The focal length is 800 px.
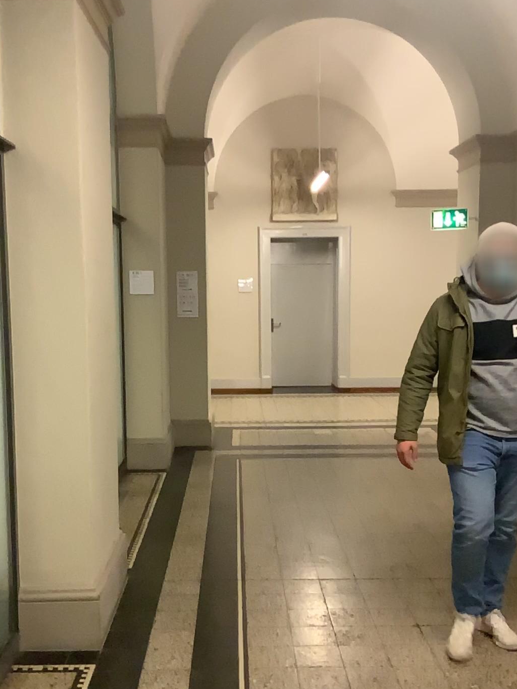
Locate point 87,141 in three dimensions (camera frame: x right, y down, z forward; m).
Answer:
(-0.77, -0.91, 3.63)

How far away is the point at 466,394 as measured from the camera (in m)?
3.45

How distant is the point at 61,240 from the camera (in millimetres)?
3525

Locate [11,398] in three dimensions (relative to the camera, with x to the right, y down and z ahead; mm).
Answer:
(-1054, 232, 3429)

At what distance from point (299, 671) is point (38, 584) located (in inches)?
47.4

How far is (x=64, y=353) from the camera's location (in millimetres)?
3555

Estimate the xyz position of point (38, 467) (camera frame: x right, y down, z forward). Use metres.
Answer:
(-0.96, 0.53, 3.49)

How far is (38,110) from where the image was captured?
3421mm

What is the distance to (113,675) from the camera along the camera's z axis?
3263 millimetres

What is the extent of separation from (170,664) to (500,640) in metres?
1.45

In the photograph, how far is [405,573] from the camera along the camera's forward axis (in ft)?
14.5

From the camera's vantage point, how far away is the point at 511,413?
339 centimetres

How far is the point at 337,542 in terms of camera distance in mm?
4917

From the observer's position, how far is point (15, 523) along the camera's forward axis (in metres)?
3.52

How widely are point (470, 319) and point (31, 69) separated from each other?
2.13m
